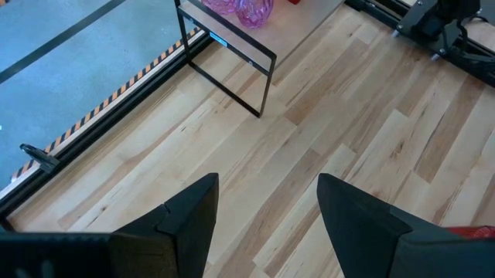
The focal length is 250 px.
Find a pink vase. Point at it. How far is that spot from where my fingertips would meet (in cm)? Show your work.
Where the fingertips would meet: at (272, 184), depth: about 11.0 cm
Pink vase: at (253, 11), depth: about 37.8 cm
Ahead = object depth - fingertip depth = 37.8 - 11.0 = 26.8 cm
Right of the fingertips: about -0.4 cm
Down from the fingertips: about -21.5 cm
Straight-line distance = sqrt(ahead^2 + right^2 + down^2) = sqrt(26.8^2 + (-0.4)^2 + (-21.5)^2) = 34.4 cm
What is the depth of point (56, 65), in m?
1.529
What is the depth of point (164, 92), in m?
0.522
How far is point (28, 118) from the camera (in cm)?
139.6
